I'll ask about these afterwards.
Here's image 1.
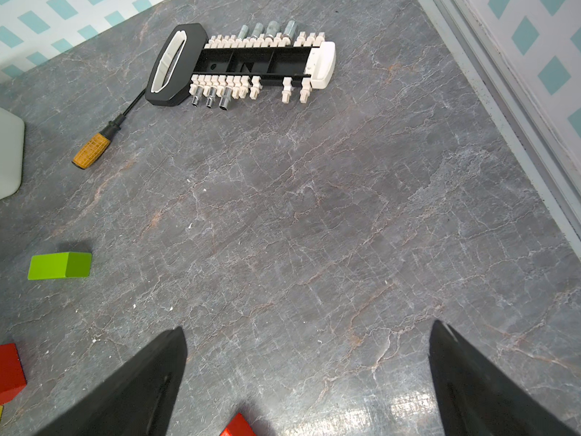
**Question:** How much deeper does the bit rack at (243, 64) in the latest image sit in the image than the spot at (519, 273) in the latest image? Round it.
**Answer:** ~10 cm

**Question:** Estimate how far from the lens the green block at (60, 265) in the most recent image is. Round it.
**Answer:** ~32 cm

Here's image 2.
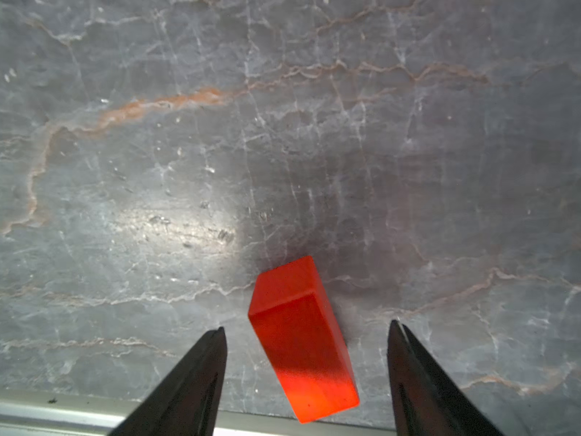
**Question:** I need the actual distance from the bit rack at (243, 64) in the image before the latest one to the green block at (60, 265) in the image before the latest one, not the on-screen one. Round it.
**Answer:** ~34 cm

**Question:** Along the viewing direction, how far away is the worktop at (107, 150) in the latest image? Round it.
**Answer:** ~11 cm

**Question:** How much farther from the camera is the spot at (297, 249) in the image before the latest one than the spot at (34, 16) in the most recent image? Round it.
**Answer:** 19 cm

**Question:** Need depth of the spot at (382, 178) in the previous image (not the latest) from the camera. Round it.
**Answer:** ~28 cm

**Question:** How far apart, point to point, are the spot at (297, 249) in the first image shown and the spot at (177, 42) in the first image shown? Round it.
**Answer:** ~37 cm

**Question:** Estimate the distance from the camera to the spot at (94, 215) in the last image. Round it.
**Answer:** ~12 cm

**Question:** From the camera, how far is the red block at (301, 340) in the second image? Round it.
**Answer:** ~10 cm

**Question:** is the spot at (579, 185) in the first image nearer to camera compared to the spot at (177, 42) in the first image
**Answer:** Yes

